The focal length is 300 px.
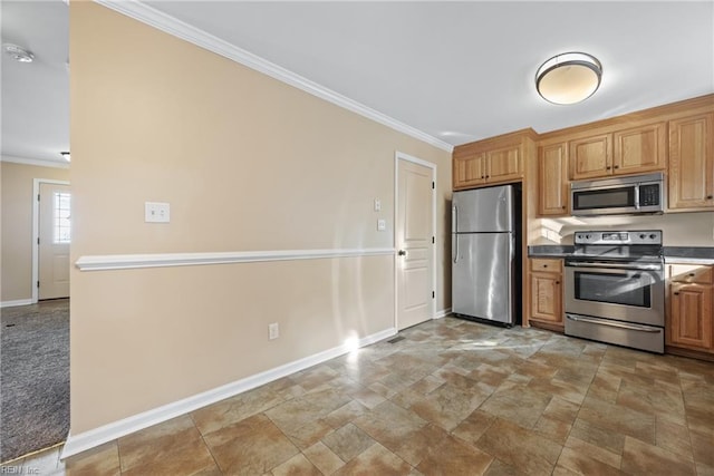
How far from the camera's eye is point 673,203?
2.81 m

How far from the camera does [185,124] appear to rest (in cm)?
188

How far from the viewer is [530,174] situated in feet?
11.6

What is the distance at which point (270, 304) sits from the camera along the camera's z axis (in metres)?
2.26

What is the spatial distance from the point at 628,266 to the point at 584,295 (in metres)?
0.49

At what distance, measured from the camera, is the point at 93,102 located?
158 cm

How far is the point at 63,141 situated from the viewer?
159 inches

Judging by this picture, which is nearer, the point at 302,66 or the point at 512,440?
the point at 512,440

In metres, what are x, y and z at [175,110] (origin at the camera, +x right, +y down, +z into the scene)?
(-1.12, -0.79, 1.84)

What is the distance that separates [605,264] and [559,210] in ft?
2.55

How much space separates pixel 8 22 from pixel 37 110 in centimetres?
174

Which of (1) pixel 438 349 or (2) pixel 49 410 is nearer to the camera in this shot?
(2) pixel 49 410

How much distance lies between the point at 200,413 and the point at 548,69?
3.31 meters

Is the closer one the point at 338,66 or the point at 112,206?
the point at 112,206

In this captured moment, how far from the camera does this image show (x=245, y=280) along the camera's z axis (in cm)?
213

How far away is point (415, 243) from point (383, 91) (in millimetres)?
1748

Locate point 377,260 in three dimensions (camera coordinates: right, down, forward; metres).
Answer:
(0.22, 0.23, 3.13)

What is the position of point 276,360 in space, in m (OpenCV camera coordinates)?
(-0.62, 0.95, 2.30)

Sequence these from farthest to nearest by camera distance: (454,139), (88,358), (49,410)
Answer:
(454,139), (49,410), (88,358)

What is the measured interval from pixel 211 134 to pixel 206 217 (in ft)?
1.83

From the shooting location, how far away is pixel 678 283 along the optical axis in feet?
8.79

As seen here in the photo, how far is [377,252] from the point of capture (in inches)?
122

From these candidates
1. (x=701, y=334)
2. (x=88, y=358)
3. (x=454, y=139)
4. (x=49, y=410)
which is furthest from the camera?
(x=454, y=139)
